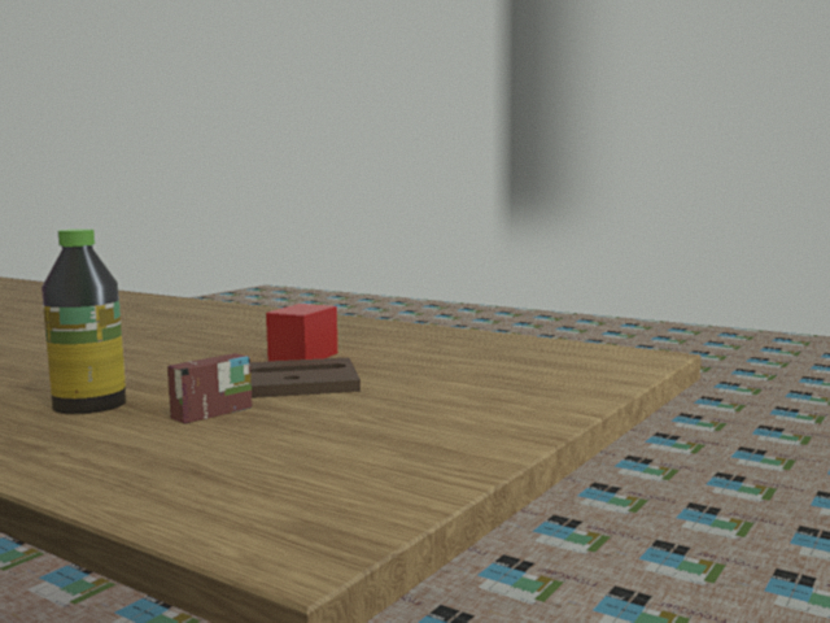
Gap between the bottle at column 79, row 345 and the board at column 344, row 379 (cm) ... 10
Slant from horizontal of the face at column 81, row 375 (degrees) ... 90
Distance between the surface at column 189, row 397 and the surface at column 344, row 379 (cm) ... 15
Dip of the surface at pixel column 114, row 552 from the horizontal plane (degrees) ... 90
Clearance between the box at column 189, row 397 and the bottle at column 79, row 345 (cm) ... 7
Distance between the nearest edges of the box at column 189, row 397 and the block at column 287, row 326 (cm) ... 15
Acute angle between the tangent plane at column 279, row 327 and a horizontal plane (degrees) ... 90
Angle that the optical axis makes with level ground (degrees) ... 10
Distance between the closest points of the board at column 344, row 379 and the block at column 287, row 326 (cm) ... 2
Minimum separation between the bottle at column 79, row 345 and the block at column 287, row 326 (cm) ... 18
